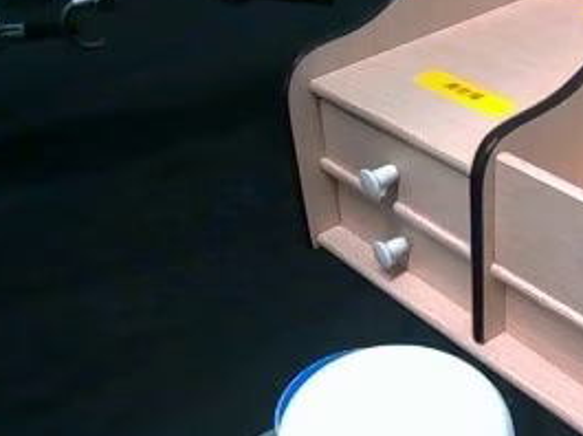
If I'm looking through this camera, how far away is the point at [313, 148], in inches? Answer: 15.3
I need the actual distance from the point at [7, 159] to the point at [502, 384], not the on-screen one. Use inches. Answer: 13.2
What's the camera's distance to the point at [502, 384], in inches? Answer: 12.8
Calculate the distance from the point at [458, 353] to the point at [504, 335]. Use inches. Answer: 0.8
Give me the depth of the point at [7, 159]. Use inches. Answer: 21.0
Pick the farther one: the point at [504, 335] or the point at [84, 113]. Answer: point at [84, 113]
